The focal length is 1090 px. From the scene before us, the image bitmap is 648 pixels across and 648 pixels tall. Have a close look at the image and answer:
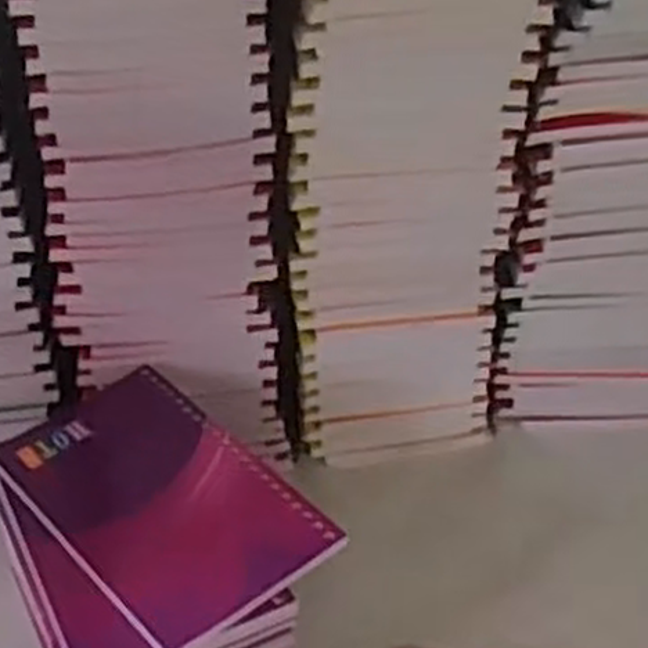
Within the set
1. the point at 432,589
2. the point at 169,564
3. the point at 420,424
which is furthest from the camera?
the point at 420,424

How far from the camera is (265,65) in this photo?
15.82 inches

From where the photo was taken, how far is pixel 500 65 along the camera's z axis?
0.411 metres

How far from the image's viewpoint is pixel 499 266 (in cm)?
48.9

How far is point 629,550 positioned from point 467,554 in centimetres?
7.1

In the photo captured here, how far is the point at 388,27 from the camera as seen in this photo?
396mm

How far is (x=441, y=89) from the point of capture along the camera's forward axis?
0.415m

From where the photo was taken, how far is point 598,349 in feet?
1.732

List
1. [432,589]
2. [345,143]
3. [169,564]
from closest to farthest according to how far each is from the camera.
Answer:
[169,564]
[345,143]
[432,589]

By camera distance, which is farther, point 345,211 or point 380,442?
point 380,442

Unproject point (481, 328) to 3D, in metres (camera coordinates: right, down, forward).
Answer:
(0.070, 0.003, 0.501)

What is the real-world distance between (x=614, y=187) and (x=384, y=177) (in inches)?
3.97

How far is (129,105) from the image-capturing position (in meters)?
0.407

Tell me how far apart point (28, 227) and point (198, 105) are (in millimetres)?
85

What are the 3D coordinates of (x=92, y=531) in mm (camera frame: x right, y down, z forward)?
(-87, 77, 400)

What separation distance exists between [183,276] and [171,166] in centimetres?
5.0

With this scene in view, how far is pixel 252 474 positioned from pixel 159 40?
164 millimetres

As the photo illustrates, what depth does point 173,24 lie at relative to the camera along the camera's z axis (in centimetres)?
38.9

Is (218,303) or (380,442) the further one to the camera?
(380,442)

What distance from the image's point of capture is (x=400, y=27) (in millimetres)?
397

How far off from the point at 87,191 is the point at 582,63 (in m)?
0.193

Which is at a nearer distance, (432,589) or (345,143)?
(345,143)

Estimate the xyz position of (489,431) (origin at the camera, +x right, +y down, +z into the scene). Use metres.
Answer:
(0.081, 0.053, 0.548)
